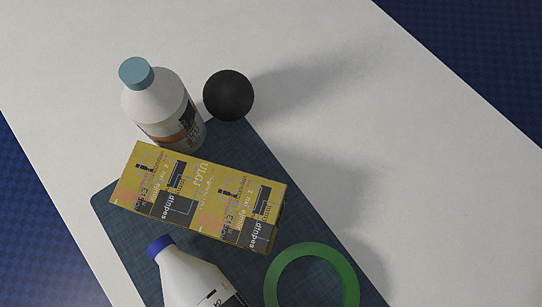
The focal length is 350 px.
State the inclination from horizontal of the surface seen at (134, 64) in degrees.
0
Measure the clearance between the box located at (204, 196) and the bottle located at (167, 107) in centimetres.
0.9
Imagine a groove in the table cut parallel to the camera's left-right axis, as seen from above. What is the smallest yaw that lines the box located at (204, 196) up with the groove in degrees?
18
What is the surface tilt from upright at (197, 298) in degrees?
81
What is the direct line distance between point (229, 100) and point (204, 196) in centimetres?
12.3
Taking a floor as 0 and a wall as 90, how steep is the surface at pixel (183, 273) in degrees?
31
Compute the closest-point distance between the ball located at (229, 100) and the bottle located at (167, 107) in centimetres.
1.0
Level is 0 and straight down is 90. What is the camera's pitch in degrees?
71
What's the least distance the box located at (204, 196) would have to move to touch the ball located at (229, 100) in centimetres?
6.6
